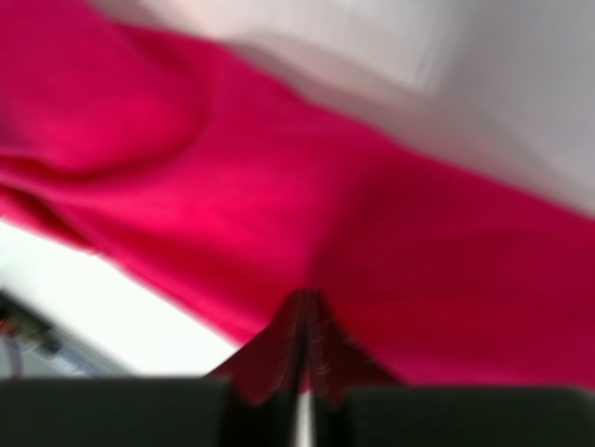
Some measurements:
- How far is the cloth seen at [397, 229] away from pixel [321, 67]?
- 5.6 centimeters.
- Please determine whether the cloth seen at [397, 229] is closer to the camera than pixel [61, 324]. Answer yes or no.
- Yes.
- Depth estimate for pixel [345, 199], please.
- 14.6 centimeters.
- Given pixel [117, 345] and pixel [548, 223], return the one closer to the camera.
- Pixel [548, 223].
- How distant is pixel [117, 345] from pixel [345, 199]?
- 31.8 centimeters.
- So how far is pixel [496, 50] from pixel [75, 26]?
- 13.8 centimeters.
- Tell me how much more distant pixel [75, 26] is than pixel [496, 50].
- 4.7 centimeters.
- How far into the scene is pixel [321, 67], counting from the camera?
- 13.7 centimeters.
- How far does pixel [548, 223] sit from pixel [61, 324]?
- 43.7 centimeters.
